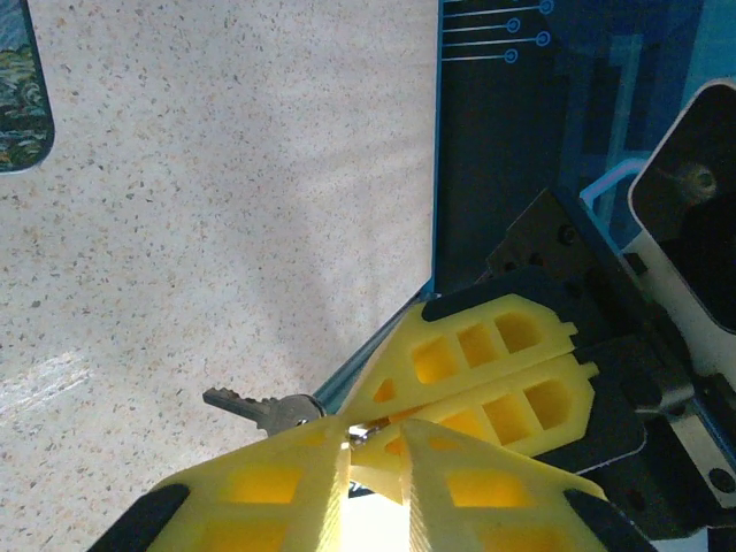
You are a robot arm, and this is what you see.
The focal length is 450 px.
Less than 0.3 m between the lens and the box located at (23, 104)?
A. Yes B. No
A
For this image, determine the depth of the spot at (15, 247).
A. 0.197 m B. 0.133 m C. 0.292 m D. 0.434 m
A
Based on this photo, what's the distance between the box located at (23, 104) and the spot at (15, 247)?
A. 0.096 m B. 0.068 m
A
